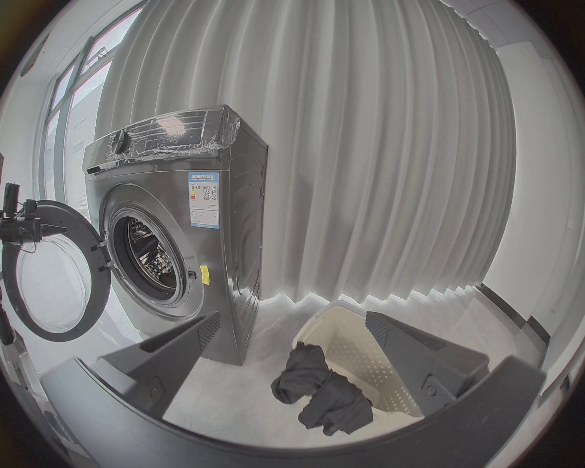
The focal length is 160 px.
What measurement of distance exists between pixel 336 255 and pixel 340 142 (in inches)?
22.83

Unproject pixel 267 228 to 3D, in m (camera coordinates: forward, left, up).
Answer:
(0.740, 0.118, 0.025)

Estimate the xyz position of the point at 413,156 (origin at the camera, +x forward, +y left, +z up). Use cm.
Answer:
(64.5, -62.0, 39.8)

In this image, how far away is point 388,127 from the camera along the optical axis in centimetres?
61.1

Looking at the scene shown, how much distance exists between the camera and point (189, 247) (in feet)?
1.056

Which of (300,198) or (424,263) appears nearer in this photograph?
(300,198)

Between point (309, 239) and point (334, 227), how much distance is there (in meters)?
0.156

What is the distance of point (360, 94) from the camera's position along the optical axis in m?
0.550

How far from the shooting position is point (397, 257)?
33.60 inches

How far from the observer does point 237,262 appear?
40.6 centimetres

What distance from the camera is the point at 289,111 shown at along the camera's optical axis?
58.5 cm

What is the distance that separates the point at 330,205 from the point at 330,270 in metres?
0.371

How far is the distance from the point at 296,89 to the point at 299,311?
1.141 metres

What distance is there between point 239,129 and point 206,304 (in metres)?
0.442

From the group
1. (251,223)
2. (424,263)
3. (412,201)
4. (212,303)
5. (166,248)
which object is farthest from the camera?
(424,263)

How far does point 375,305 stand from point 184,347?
1147mm

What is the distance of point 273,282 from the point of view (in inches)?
35.01

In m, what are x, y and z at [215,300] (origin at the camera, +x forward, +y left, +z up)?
(0.371, 0.204, -0.175)

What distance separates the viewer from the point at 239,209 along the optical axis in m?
0.381

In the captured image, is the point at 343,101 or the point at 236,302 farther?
the point at 343,101

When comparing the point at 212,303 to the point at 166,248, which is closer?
the point at 166,248

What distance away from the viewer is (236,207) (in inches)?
13.86

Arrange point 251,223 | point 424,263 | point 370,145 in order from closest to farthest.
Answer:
point 251,223
point 370,145
point 424,263
